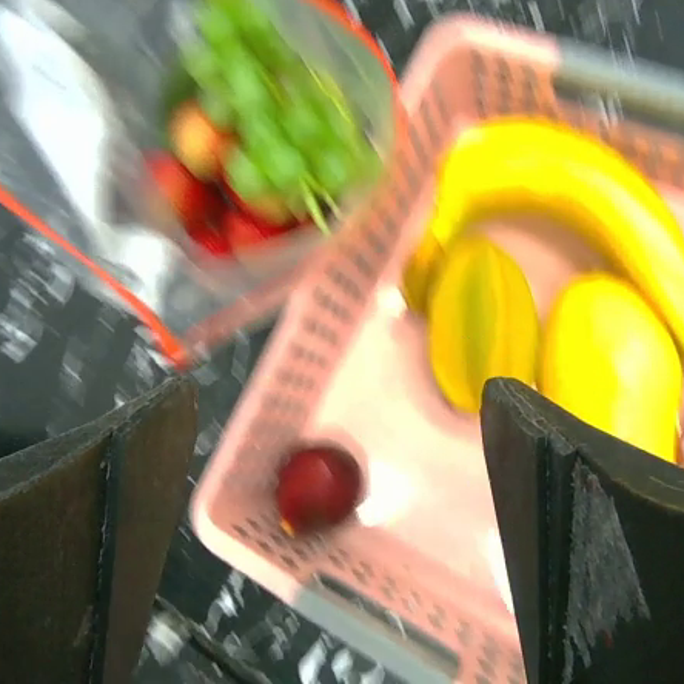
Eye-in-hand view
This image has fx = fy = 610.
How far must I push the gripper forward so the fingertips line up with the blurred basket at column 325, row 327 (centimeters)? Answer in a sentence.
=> The fingertips would draw even with the blurred basket at column 325, row 327 after a forward move of 12.8 centimeters.
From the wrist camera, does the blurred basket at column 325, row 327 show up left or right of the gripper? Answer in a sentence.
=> Compared with the jaws, the blurred basket at column 325, row 327 is off to the left.
